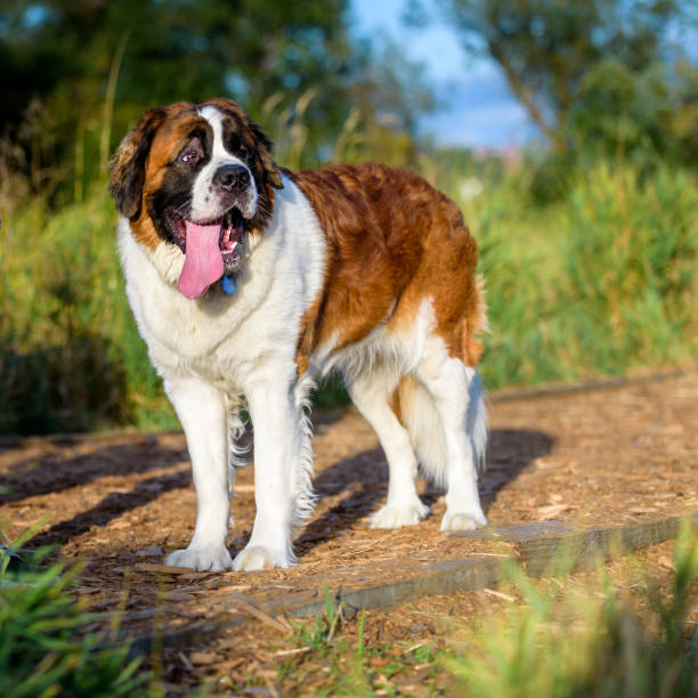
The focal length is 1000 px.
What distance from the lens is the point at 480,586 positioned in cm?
337

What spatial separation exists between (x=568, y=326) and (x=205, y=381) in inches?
267

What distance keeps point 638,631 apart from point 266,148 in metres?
2.43

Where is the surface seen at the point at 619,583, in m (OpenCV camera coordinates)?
(0.96, 0.83, 3.54)

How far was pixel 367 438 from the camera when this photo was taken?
7133mm

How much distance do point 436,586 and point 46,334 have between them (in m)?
5.04

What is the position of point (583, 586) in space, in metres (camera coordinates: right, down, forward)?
(0.83, 0.84, 3.52)

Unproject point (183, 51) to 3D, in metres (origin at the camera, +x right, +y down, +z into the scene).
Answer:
(-5.41, -9.69, 32.53)

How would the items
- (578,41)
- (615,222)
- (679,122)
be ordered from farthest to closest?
(578,41) > (679,122) > (615,222)

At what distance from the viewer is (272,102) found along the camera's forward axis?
27.3ft

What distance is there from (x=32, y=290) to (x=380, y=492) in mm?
3478

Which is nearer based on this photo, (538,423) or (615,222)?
(538,423)

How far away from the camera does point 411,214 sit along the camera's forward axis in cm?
475

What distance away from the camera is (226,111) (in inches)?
151

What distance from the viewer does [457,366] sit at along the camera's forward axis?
4773mm

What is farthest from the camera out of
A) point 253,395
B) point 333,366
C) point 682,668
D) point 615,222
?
point 615,222

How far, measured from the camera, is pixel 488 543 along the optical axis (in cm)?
371

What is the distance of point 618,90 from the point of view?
791 inches

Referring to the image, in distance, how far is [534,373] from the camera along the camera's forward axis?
9.45 meters

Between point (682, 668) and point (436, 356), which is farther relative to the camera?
point (436, 356)

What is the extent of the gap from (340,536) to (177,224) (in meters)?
1.59

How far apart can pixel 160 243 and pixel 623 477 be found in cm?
287
